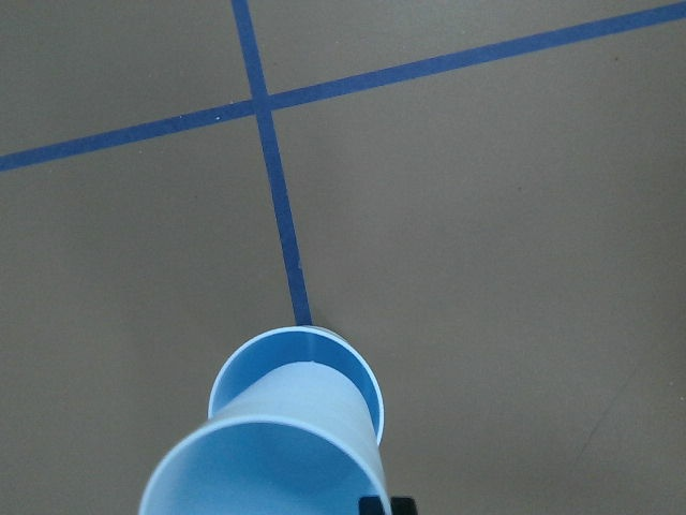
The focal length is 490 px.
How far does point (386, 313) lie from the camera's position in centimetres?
29.9

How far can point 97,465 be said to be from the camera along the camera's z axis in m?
0.31

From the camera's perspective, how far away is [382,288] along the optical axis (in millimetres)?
300

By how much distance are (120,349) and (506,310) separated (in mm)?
237

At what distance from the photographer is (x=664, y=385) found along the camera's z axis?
0.29m

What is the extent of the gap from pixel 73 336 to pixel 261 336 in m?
0.12

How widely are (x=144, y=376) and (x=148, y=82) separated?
0.18 m

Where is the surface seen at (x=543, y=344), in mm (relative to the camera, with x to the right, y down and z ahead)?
(119, 53, 293)

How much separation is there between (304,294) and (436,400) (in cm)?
10.1

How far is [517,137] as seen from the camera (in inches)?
11.72

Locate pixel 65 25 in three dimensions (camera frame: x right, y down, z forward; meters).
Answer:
(-0.178, -0.148, 0.315)

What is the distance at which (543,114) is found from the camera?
0.976 feet

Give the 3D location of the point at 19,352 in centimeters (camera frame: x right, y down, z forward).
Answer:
(-20.4, 6.1, 31.0)

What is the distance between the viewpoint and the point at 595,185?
11.59 inches

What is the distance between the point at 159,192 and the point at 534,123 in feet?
0.77

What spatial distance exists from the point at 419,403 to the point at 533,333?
3.14 inches

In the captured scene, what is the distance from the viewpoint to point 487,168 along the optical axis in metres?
0.30

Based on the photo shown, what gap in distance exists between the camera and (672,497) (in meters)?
0.29
